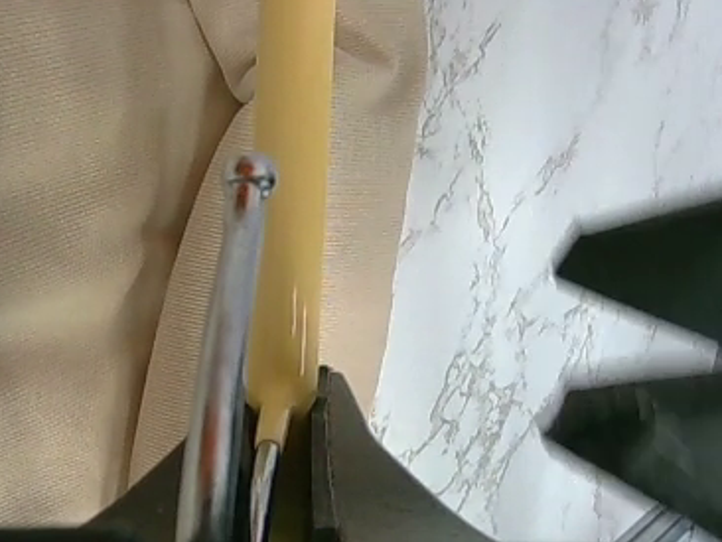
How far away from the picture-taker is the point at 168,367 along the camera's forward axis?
0.644ft

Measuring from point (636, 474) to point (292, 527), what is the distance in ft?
0.180

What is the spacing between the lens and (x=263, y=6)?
0.119 meters

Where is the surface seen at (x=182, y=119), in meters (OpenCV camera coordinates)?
(-0.048, -0.041, 0.206)

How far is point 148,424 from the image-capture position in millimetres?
196

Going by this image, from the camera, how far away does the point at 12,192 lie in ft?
0.579

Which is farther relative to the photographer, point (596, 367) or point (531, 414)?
point (596, 367)

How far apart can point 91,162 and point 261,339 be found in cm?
9.8

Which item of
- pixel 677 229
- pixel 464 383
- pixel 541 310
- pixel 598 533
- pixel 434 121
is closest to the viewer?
pixel 677 229

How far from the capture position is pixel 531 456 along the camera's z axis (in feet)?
1.416

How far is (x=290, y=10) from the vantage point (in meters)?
0.117

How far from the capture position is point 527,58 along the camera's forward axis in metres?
0.327

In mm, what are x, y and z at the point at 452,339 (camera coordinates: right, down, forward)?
(39, 30, 340)

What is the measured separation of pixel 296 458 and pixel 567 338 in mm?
332

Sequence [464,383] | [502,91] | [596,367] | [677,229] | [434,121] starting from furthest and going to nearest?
[596,367]
[464,383]
[502,91]
[434,121]
[677,229]

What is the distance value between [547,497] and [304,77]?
1.318ft

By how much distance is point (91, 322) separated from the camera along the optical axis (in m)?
0.194

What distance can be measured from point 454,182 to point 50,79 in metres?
0.173

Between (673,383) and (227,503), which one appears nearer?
(227,503)

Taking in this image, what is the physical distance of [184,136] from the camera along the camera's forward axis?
0.679ft

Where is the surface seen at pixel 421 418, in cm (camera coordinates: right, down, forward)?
(2.6, 6.4, 33.7)

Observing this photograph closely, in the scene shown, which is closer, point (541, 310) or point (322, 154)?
point (322, 154)

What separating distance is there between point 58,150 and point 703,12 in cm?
39.0
